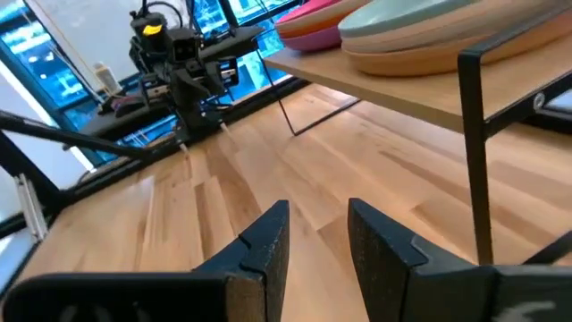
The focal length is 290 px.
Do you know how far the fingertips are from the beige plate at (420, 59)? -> 134mm
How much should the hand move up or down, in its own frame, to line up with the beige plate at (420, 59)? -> 52mm up
